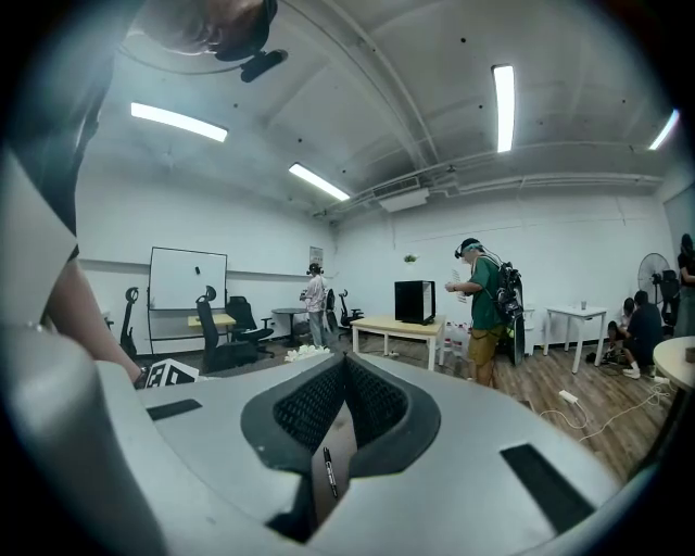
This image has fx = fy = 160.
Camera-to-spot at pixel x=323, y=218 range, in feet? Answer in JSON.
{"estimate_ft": 14.8}

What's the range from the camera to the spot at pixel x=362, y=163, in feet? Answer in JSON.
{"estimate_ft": 9.2}

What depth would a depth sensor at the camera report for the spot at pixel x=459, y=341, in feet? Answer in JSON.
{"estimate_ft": 7.4}

